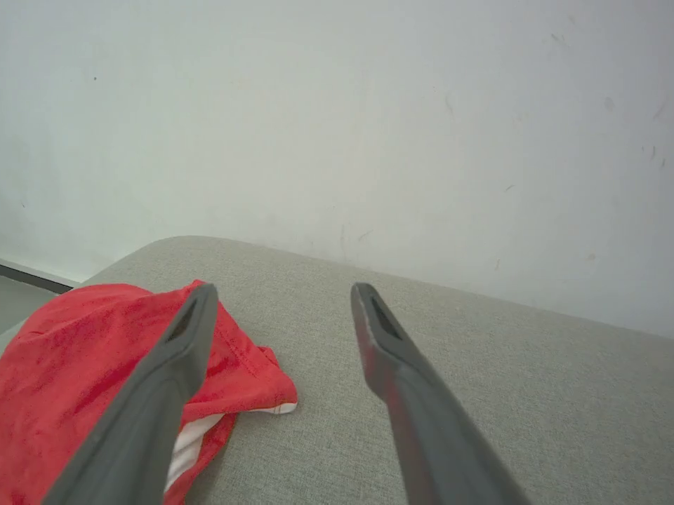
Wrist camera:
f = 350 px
Query: In this photo, does the garment @ (60, 372) lie less than 30 cm from the point the shot was taken from? Format: JSON
Result: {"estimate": true}
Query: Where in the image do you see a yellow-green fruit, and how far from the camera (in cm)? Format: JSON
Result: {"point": null, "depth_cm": null}
